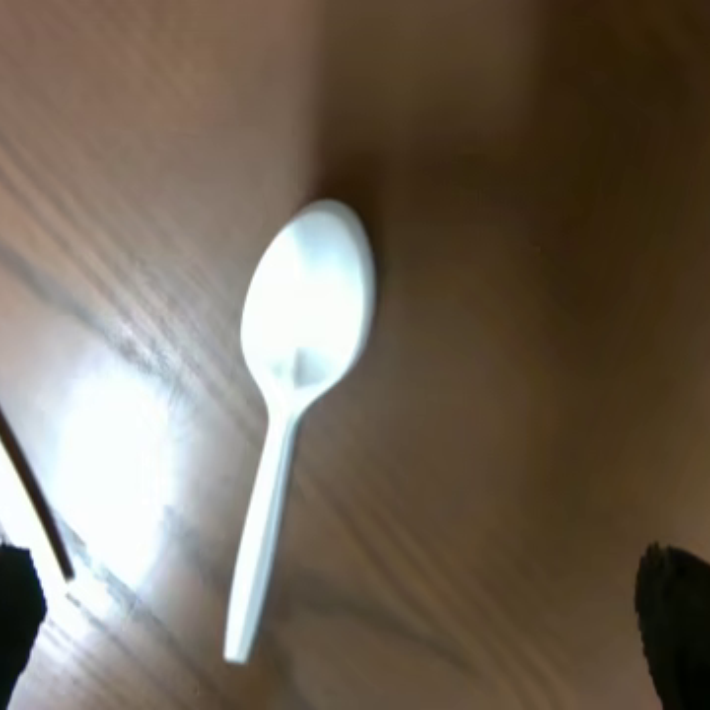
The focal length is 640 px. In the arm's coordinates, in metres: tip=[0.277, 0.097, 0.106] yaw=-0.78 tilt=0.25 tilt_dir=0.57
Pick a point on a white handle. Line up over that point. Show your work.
White handle: pixel (253, 570)
Going straight down, the gripper lands at: (308, 387)
Error right in the picture: about -0.019 m
Error up in the picture: about -0.069 m
Picture right, in the arm's axes = (cos(yaw), sin(yaw)) = (cos(-0.78), sin(-0.78)) = (0.711, -0.703)
Picture up, in the arm's axes = (-sin(yaw), cos(yaw)) = (0.703, 0.711)
Move = error right * picture right + error up * picture up = -0.019 * (0.711, -0.703) + (-0.069) * (0.703, 0.711) = (-0.062, -0.036) m
Target = tip + move = (0.277, 0.097) + (-0.062, -0.036) = (0.215, 0.061) m
Length of the move = sqrt((-0.062)^2 + (-0.036)^2) = 0.072 m
Lined up to begin with (within 0.02 m)? 0.072 >= 0.02, so no
